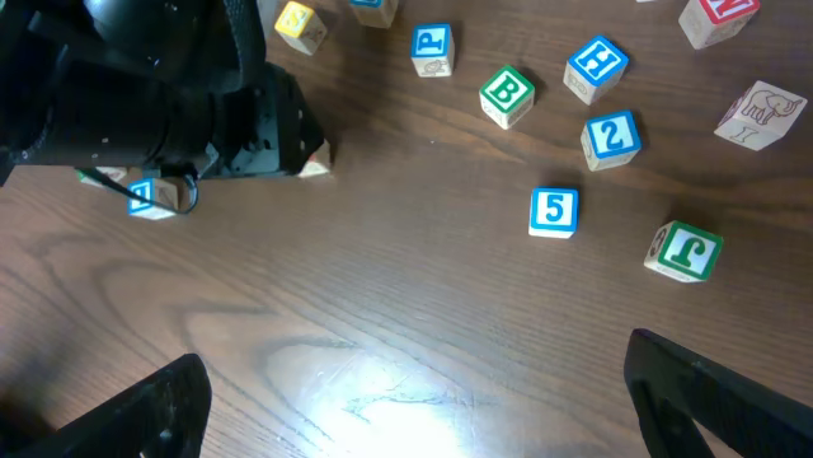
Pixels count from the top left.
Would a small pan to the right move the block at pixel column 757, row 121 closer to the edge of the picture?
no

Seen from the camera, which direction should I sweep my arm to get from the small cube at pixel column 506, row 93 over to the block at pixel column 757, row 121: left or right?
right

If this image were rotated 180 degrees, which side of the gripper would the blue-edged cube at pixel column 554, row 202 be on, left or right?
left

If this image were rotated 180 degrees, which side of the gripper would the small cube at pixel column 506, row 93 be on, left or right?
left

